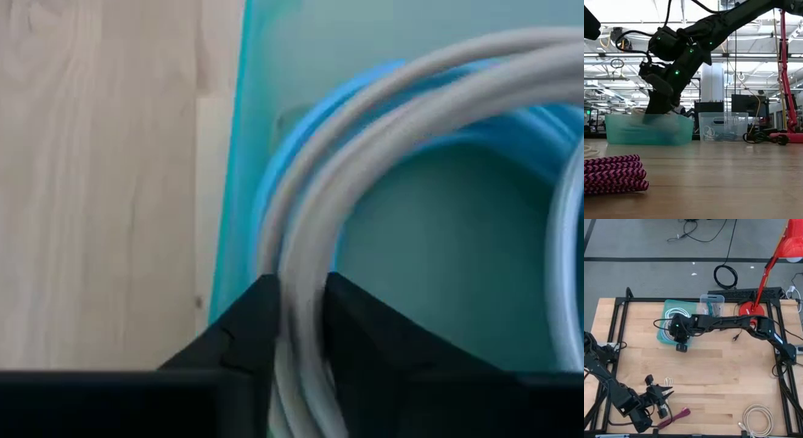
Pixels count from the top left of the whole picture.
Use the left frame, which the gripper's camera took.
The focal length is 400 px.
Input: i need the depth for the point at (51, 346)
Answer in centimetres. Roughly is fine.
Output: Around 13 centimetres.
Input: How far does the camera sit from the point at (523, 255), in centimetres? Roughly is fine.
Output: The point at (523, 255) sits about 14 centimetres away.
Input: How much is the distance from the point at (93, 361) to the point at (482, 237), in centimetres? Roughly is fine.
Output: Around 15 centimetres.
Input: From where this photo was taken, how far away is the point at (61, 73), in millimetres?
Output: I'd say 160 millimetres.
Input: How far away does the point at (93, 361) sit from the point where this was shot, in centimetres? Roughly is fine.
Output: Roughly 13 centimetres from the viewpoint.
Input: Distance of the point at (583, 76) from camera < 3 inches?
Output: No.
